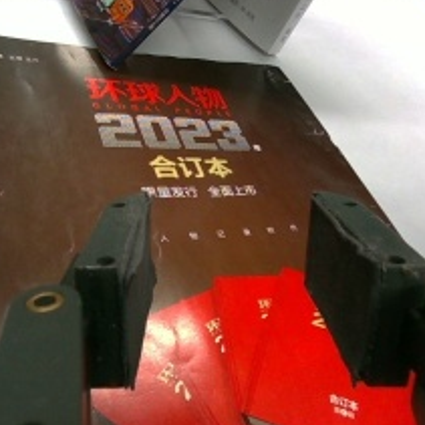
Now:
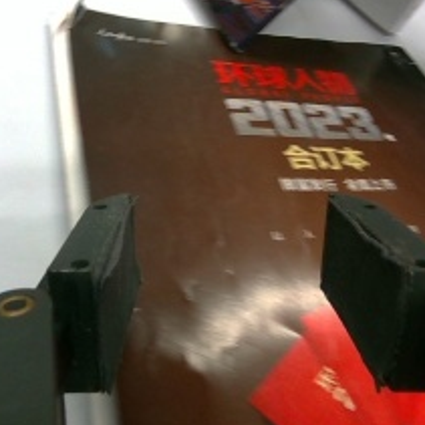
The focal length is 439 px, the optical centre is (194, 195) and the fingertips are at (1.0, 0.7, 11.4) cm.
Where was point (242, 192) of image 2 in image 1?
[101, 200]
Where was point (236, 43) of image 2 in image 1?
[110, 61]
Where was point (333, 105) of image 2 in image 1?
[204, 119]
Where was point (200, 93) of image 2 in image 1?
[68, 108]
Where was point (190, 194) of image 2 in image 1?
[46, 203]
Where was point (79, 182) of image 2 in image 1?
out of view
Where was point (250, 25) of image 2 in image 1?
[123, 44]
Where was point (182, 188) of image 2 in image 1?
[38, 197]
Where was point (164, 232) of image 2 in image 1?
[12, 240]
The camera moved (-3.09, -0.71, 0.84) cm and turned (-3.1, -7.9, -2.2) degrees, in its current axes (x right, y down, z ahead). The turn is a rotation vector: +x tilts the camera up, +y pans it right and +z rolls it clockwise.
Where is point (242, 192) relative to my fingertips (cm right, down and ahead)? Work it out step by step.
In image 1: (101, 200)
Lens distortion: small
With the camera's turn undone = (101, 200) rotated by (3.1, 7.9, 2.2) degrees = (163, 174)
Parallax in x = 163 - 242 = -79 px
Pixels from centre = 163 - 194 = -31 px
Depth = (focal length * move right - pixels from centre * move ahead) / parallax = (439 * (-3.09) - (-31) * 0.84) / (-79) = (-1356.51 - (-26.04)) / (-79) = -1330.47 / (-79) = 16.8 cm
Right of the camera = (x - centre x) * depth / focal length = (242 - 194) * 16.8 / 439 = 1.8 cm
Down from the camera = (y - centre y) * depth / focal length = (192 - 195) * 16.8 / 439 = -0.1 cm
Offset = (right, down, depth) - fingertips = (1.8, -0.1, 16.8) - (1.0, 0.7, 11.4) = (0.8, -0.8, 5.4) cm
Between the fingers? no
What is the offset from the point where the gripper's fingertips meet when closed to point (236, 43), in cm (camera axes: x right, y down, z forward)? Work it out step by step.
In image 1: (110, 61)
Lens distortion: small
With the camera's turn undone = (110, 61) rotated by (3.1, 7.9, 2.2) degrees = (176, 35)
Parallax in x = 176 - 236 = -60 px
Pixels from centre = 176 - 194 = -18 px
Depth = (focal length * move right - pixels from centre * move ahead) / parallax = (439 * (-3.09) - (-18) * 0.84) / (-60) = (-1356.51 - (-15.12)) / (-60) = -1341.39 / (-60) = 22.4 cm
Right of the camera = (x - centre x) * depth / focal length = (236 - 194) * 22.4 / 439 = 2.1 cm
Down from the camera = (y - centre y) * depth / focal length = (43 - 195) * 22.4 / 439 = -7.8 cm
Offset = (right, down, depth) - fingertips = (2.1, -7.8, 22.4) - (1.0, 0.7, 11.4) = (1.1, -8.5, 11.0) cm
Between the fingers? no
